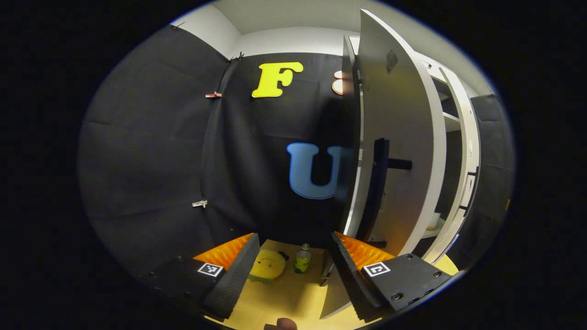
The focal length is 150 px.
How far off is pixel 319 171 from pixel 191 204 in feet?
2.404

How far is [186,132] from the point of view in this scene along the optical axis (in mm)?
585

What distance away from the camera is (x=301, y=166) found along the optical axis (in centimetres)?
76.2

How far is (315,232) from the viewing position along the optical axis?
2.548ft

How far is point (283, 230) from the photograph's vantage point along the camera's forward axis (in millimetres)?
796

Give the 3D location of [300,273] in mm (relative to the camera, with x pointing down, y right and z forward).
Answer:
(538, 33, 487)

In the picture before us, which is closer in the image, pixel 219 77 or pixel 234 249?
pixel 234 249

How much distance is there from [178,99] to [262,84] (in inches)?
19.41

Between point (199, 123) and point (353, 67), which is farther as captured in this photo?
point (199, 123)

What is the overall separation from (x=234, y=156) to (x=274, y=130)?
0.278m

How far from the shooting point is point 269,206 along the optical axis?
0.788 metres

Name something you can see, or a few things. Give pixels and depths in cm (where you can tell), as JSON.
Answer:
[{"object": "yellow plush toy", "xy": [268, 266], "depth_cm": 44.4}, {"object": "small bottle", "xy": [301, 261], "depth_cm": 49.6}, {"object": "white shoe", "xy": [432, 222]}]

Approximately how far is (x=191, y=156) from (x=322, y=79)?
0.891 metres

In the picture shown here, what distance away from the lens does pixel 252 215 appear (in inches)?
31.34

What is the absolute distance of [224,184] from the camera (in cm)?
77.4

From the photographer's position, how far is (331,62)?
70.2 centimetres

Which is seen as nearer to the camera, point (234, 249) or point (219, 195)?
point (234, 249)

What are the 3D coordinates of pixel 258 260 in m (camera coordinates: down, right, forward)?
(0.421, -0.135, 0.456)
